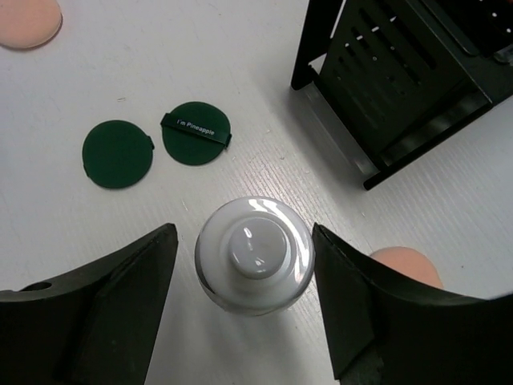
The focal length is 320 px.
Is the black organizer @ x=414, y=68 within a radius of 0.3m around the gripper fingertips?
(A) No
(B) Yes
B

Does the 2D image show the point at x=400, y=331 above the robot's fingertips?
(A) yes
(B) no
B

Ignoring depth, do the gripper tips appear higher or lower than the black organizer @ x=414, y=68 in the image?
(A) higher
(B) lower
B

